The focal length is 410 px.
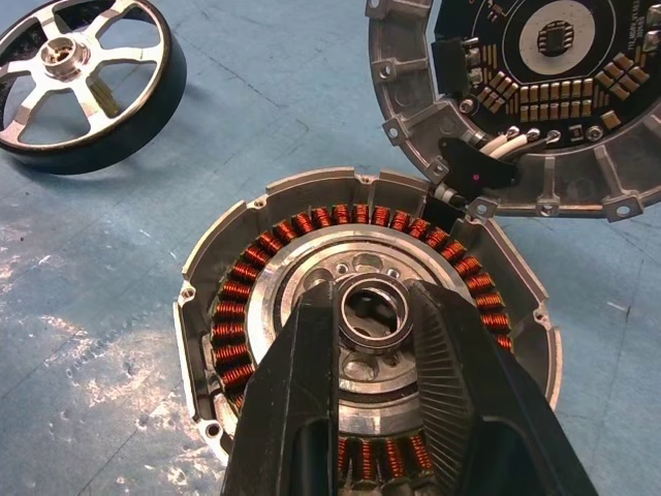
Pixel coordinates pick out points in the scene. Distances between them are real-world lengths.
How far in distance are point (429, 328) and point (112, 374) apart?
0.096 metres

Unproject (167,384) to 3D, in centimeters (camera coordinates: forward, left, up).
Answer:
(12.0, 4.8, -4.1)

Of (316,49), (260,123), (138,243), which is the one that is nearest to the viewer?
(138,243)

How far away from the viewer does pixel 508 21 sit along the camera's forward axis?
9.9cm

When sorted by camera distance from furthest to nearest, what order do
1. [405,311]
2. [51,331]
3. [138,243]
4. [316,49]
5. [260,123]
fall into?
[316,49] > [260,123] > [138,243] > [51,331] > [405,311]

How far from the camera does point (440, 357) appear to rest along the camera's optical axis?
0.076m

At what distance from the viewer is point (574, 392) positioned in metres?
0.129

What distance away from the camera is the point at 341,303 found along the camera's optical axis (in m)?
0.102

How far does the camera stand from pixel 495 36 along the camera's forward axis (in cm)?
10.2

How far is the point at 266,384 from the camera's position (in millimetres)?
64

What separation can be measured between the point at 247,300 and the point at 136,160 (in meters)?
0.100

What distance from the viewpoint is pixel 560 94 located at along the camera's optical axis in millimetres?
102

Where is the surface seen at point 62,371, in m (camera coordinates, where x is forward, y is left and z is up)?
(0.120, 0.080, -0.038)

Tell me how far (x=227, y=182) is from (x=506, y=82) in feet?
0.360

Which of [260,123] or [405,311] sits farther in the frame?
[260,123]

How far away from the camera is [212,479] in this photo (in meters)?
0.107

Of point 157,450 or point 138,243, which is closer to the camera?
point 157,450

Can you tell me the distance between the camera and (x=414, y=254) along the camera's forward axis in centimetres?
11.8

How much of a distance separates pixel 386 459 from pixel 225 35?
0.767 feet

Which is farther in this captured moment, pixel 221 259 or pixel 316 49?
pixel 316 49

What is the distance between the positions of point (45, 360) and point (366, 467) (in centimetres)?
10.1

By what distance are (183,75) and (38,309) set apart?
0.106m

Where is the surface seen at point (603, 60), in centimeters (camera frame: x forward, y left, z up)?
(9.4, -6.5, 4.4)
